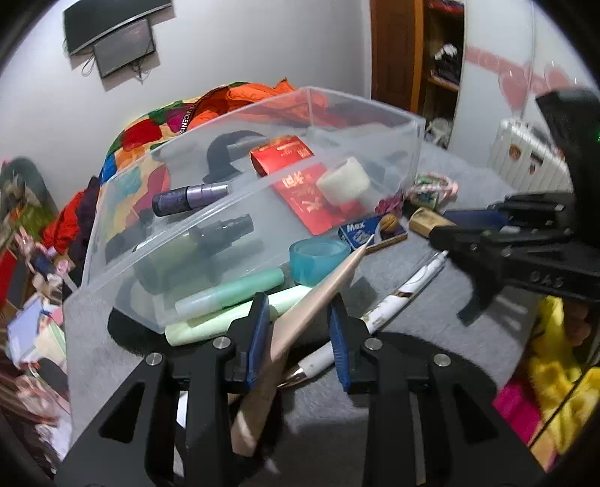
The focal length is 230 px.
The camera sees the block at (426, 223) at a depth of 161 mm.
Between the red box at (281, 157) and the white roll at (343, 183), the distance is 104 mm.
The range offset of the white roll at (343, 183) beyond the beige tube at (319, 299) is 42 mm.
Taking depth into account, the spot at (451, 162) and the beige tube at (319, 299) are 263 mm apart.
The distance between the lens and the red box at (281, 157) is 224 mm.
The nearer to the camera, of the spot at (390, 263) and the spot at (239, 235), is the spot at (239, 235).
